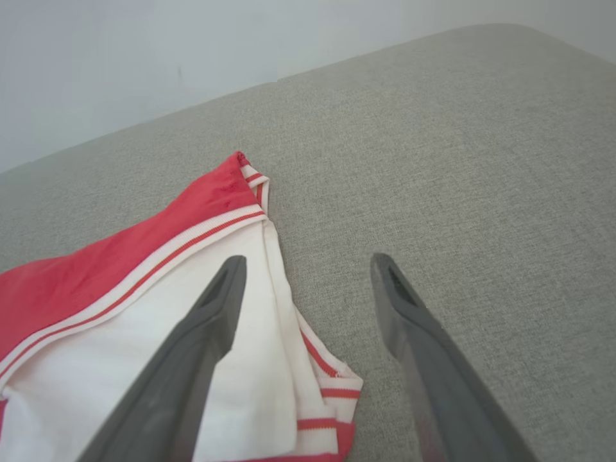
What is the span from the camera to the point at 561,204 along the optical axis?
0.171m

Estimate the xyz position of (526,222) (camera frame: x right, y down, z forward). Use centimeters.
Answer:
(11.9, -0.5, 16.8)

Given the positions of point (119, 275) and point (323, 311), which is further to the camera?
point (119, 275)

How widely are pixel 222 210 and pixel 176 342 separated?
0.425 ft

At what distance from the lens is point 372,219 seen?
0.628ft

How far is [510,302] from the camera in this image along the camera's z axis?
0.469 feet

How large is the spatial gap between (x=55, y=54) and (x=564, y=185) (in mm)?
678

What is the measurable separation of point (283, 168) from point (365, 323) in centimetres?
13.8

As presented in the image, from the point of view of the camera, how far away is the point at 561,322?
133mm

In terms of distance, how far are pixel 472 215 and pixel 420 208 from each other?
29mm

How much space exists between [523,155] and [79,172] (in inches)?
15.55

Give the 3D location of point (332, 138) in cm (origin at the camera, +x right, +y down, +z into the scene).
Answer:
(1.9, -7.3, 25.7)

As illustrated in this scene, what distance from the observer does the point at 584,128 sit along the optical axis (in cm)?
20.6

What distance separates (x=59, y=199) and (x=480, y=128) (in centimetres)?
36.4

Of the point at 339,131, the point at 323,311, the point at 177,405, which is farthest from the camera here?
the point at 339,131

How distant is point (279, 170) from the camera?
9.56 inches

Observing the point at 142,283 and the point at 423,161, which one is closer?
the point at 142,283

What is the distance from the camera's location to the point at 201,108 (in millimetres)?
381

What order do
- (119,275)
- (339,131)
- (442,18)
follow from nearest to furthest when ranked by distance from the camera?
1. (119,275)
2. (339,131)
3. (442,18)

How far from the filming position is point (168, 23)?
49.6cm

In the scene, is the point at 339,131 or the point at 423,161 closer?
the point at 423,161

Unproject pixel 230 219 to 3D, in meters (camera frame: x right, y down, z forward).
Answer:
(-0.046, -0.007, 0.193)

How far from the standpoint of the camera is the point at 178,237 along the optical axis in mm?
192
